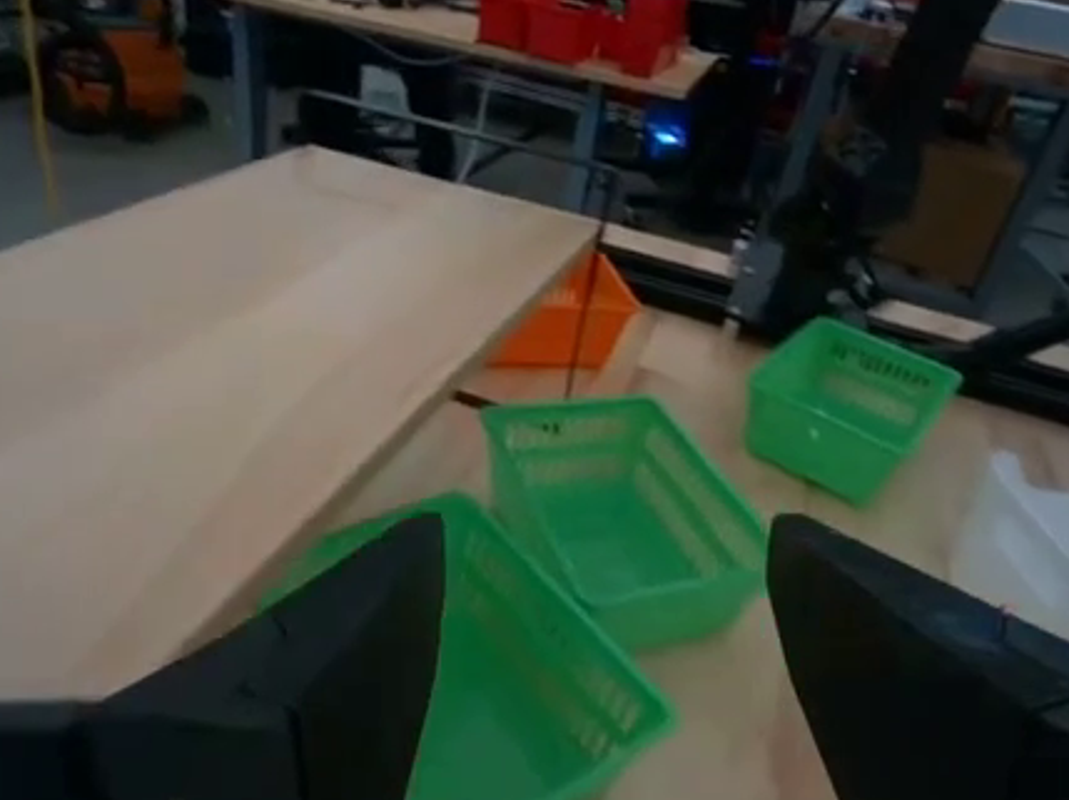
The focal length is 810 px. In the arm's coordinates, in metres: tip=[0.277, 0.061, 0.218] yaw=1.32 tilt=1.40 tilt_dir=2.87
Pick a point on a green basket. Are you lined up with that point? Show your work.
Green basket: at (616, 499)
Going straight down, the gripper lands: below the picture
Gap right in the picture ≈ 0.067 m
Gap up in the picture ≈ 0.324 m
Picture right, in the arm's axes = (cos(yaw), sin(yaw)) = (cos(1.32), sin(1.32)) = (0.248, 0.969)
Picture up, in the arm's axes = (-sin(yaw), cos(yaw)) = (-0.969, 0.248)
Move = gap right × picture right + gap up × picture up = 0.067 × (0.248, 0.969) + 0.324 × (-0.969, 0.248) = (-0.297, 0.145) m
New position = tip + move = (0.277, 0.061) + (-0.297, 0.145) = (-0.020, 0.206) m
Distance to move = √((-0.297)² + 0.145²) = 0.331 m
Lined up (within 0.02 m)? 0.331 ≥ 0.02, so no
